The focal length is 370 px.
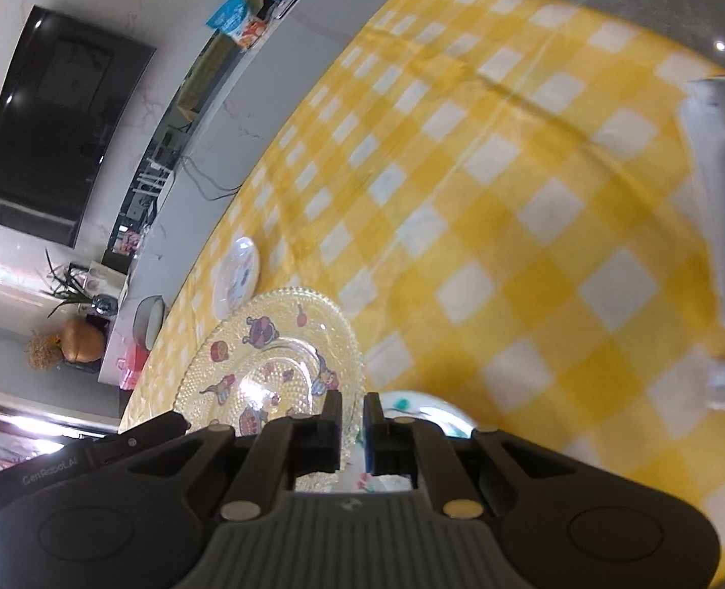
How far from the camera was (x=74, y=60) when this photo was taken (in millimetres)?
1043

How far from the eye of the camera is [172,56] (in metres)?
1.31

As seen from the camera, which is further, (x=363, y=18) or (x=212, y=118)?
(x=212, y=118)

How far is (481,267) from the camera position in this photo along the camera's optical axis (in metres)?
0.20

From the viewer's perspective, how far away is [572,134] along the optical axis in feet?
0.57

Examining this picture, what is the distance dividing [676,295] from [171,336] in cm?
65.0

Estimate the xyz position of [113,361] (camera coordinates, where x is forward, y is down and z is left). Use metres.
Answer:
(2.186, 0.445, 1.720)

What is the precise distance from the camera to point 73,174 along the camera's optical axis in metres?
1.41

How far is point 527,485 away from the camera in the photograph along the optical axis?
2.36 inches

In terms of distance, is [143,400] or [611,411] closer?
[611,411]

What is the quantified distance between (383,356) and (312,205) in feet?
0.57

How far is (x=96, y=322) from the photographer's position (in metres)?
2.18

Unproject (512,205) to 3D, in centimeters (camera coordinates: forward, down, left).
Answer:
(19.3, -4.9, -8.2)

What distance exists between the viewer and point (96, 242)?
5.959 feet

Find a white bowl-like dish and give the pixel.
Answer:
(430, 411)

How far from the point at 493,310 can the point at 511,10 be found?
0.25m

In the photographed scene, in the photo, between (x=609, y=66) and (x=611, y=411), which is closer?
(x=611, y=411)

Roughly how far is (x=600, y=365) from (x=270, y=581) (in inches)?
5.98
